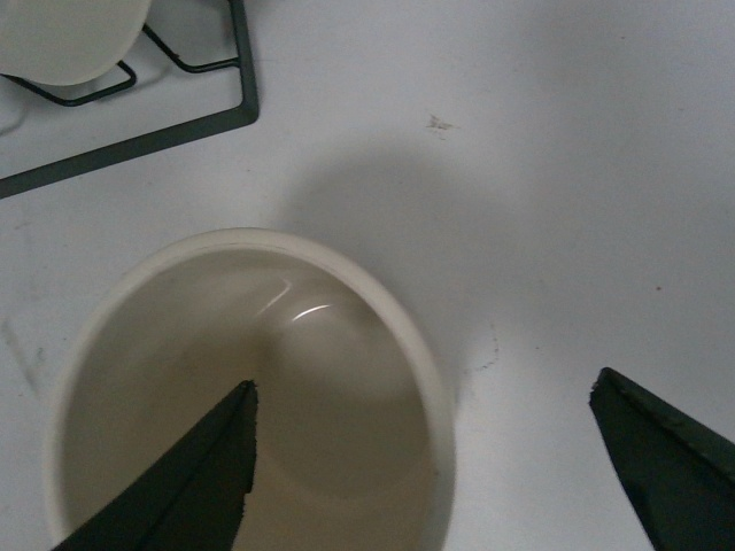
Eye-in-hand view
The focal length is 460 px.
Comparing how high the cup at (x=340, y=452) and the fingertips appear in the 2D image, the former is lower.
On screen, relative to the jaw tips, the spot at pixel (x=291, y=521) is lower.
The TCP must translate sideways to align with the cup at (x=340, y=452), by 2 centimeters left.
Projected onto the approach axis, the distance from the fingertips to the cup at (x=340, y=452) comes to 4 centimeters.
